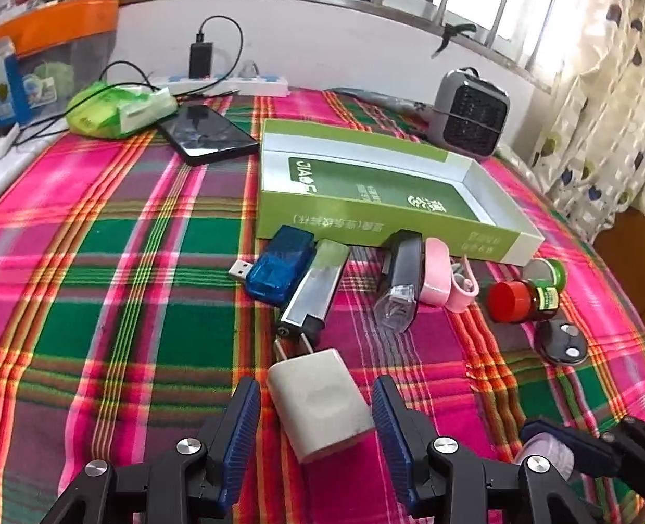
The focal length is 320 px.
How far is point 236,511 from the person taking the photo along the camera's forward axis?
3.48 inches

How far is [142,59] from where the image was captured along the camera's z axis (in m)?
0.489

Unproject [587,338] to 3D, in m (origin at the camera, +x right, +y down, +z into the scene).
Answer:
(0.234, 0.058, 0.204)

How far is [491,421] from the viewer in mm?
136

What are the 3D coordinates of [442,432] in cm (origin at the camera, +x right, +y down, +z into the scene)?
(5.8, 7.9, 12.9)

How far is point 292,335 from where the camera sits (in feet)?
0.486

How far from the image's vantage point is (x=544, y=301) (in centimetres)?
18.0

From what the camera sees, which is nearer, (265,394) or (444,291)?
(265,394)

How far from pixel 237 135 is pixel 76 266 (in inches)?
8.17

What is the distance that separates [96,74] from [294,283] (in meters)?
0.644

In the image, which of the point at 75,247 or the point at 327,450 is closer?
the point at 327,450

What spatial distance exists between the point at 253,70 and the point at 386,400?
1.873 ft

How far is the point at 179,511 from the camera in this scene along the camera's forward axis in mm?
46

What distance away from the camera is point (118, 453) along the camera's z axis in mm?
92

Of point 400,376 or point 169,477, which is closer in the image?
point 169,477

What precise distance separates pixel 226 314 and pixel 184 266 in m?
0.044

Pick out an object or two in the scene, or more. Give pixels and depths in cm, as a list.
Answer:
- blue USB adapter [277, 273]: 16.4 cm
- black stapler [402, 281]: 16.3 cm
- open green box [420, 229]: 21.1 cm
- black round fob [560, 344]: 17.1 cm
- plaid cloth [108, 286]: 15.2 cm
- pink clip [446, 281]: 18.0 cm

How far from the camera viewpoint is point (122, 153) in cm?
26.8
